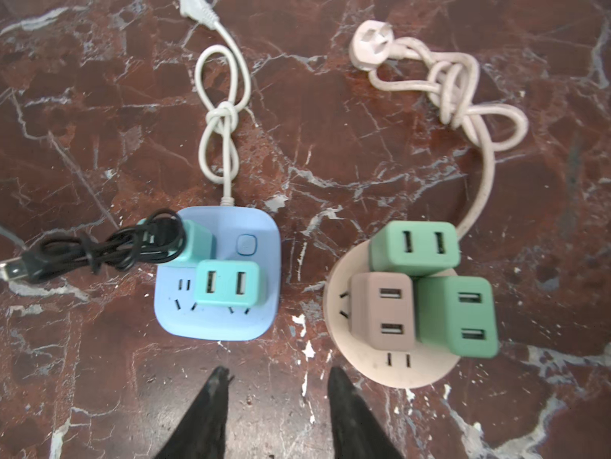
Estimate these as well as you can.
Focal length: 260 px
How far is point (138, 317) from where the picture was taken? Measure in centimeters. 21.4 cm
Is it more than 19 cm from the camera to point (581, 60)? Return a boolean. true
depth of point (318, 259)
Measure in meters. 0.232 m
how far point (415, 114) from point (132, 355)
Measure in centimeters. 33.3 cm
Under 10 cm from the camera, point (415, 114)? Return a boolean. false
